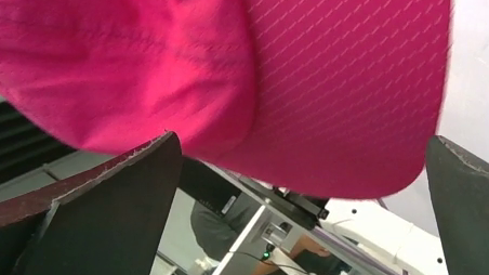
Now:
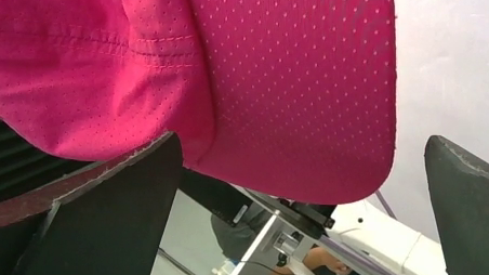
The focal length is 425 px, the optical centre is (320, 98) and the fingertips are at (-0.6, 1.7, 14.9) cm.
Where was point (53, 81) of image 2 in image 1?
[83, 76]
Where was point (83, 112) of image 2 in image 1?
[114, 108]
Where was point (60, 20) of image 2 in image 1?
[91, 15]
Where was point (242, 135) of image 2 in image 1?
[276, 137]
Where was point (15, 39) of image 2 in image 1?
[45, 33]
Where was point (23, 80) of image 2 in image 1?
[51, 74]
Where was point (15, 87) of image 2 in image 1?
[44, 80]
